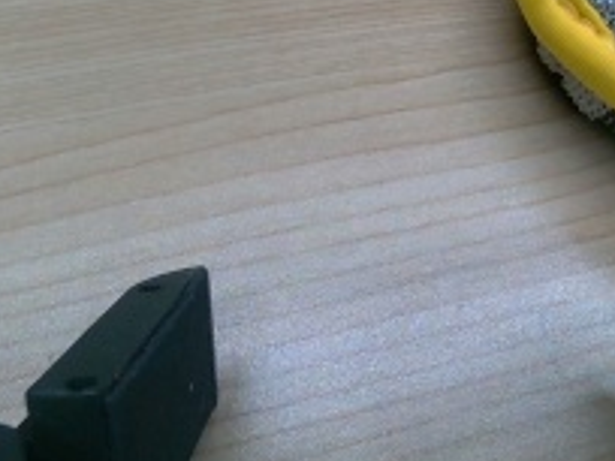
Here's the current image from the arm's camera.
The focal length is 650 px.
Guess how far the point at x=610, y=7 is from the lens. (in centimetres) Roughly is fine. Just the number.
11
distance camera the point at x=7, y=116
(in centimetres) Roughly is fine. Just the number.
14
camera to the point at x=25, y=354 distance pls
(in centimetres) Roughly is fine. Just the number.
11
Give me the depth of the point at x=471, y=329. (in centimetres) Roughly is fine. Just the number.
11
